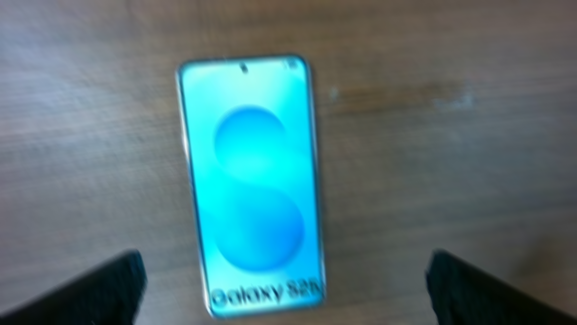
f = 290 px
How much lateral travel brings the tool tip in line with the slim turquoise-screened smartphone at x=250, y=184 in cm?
left: 2.1
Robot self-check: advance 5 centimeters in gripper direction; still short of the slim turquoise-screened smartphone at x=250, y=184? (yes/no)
yes
